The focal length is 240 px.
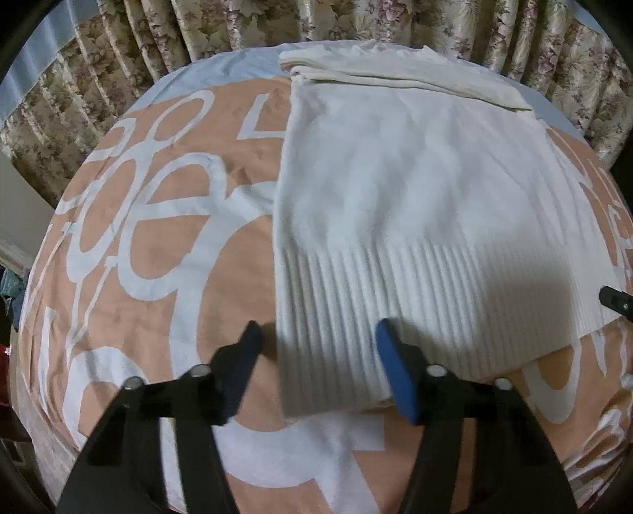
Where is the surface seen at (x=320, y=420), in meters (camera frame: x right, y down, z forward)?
(0.002, 0.080, 0.102)

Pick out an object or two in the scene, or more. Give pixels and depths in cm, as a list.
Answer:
- white sweater (415, 189): 15.8 cm
- ribbed hem (395, 300): 12.6 cm
- bedspread (138, 276): 14.5 cm

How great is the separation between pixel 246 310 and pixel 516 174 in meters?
0.26

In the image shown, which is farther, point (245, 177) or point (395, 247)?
point (245, 177)

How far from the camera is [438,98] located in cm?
22.9

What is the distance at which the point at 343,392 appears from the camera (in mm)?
107

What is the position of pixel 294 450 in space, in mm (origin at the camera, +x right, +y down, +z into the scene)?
(-11, 96, 94)

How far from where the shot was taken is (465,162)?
17.1 cm

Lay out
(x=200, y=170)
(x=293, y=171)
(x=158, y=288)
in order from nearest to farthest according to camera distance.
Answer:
(x=158, y=288) < (x=293, y=171) < (x=200, y=170)

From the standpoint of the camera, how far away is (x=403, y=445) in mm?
92

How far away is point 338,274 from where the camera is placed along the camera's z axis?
13.4 cm

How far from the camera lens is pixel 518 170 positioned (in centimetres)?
16.8

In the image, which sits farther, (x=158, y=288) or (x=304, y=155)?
(x=304, y=155)

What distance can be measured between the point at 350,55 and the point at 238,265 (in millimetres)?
406

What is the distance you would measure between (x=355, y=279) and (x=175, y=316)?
0.11 metres

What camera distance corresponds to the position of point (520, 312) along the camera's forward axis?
0.372 feet

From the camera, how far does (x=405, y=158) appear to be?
0.17m

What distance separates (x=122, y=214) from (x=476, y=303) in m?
0.30
